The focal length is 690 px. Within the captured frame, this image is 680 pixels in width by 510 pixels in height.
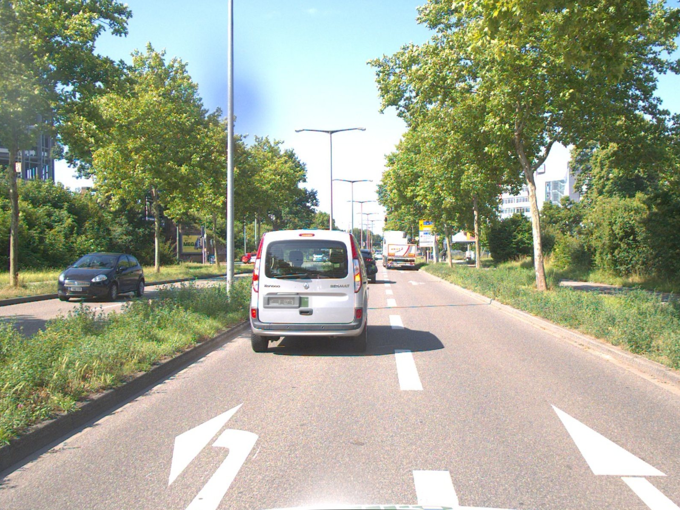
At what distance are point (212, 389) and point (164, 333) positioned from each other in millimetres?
2887

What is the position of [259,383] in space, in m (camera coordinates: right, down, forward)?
(-0.93, 1.40, 7.90)

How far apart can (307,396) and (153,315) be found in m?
4.56

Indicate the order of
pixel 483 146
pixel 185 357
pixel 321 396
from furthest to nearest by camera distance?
pixel 483 146
pixel 185 357
pixel 321 396

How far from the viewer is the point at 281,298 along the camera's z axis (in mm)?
9422

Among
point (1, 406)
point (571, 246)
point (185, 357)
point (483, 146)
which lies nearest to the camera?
point (1, 406)

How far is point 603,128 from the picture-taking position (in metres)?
21.4

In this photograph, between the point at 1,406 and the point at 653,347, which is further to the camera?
the point at 653,347

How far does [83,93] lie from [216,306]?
44.6 feet

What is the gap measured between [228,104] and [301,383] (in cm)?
1035

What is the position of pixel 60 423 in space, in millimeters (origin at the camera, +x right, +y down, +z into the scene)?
(-2295, 1320, 5731)

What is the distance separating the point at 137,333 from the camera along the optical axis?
8.36 metres

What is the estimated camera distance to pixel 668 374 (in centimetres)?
803

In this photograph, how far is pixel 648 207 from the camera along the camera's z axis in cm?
2948

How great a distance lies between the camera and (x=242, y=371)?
28.9ft

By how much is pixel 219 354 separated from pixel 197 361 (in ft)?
2.68

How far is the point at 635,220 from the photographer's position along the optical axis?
32.6m

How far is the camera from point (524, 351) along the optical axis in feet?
34.0

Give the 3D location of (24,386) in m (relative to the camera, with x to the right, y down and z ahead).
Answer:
(-2.62, 1.04, 5.81)

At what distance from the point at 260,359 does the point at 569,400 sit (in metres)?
4.36

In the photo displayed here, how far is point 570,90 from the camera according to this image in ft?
60.6

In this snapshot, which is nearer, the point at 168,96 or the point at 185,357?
the point at 185,357

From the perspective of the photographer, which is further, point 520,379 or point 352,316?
point 352,316
